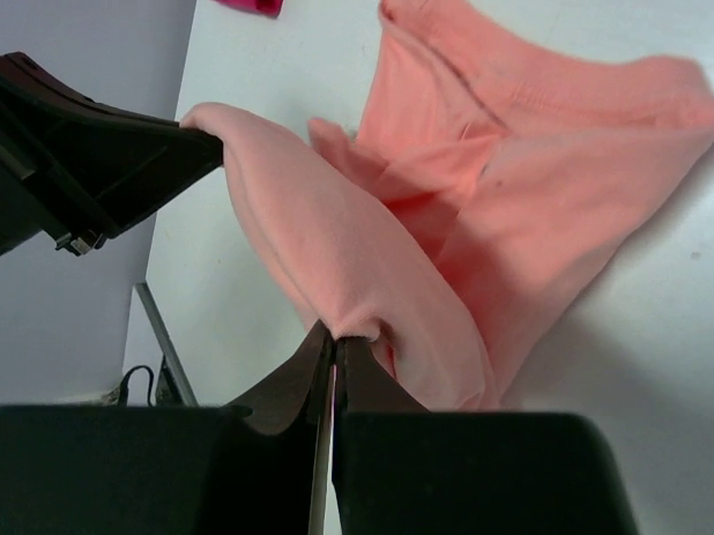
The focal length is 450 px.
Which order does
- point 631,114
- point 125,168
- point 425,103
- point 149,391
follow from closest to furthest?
point 631,114 → point 125,168 → point 425,103 → point 149,391

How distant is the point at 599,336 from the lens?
0.709ft

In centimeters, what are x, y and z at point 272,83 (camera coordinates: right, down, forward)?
(-8.4, -18.3, 45.1)

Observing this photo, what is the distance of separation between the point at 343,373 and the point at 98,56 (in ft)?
2.299

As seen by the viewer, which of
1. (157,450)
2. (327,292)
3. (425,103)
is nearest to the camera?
(157,450)

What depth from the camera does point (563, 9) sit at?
0.747 ft

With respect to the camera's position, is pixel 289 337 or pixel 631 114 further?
pixel 289 337

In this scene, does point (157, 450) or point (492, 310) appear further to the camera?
point (492, 310)

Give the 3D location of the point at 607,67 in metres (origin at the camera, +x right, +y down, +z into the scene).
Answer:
(0.117, -0.094, 0.211)

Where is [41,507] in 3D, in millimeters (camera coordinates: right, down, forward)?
(-21, 16, 29)

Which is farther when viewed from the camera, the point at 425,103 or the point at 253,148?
the point at 425,103

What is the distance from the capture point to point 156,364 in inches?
29.44

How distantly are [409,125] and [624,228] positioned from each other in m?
0.152

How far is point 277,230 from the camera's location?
16.1 cm

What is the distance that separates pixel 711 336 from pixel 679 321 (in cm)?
1.2

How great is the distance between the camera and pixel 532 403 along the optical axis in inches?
9.56

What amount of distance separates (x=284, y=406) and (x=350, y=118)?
31.6cm

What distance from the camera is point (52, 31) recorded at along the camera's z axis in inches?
22.71

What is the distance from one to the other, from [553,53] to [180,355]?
2.055 feet

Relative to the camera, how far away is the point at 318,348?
11.0 centimetres

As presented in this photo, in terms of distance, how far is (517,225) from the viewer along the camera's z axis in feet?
0.774

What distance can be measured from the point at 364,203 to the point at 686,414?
16.4cm

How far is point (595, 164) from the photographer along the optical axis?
0.201 meters
